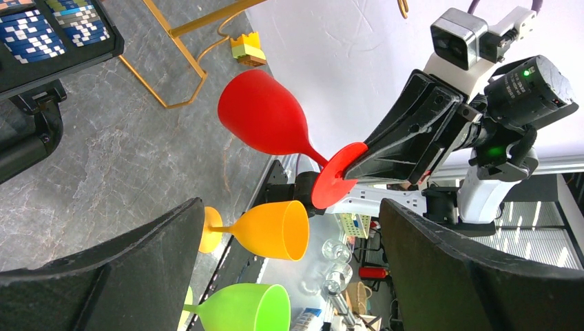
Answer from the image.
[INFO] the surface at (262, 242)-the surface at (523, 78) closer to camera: The surface at (523, 78).
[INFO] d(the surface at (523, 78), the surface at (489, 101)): 0.03 metres.
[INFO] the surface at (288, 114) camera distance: 0.31 metres.
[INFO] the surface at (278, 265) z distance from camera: 0.68 metres.
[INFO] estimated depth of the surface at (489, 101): 0.31 metres.
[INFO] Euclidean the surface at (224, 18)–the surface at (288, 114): 0.39 metres.
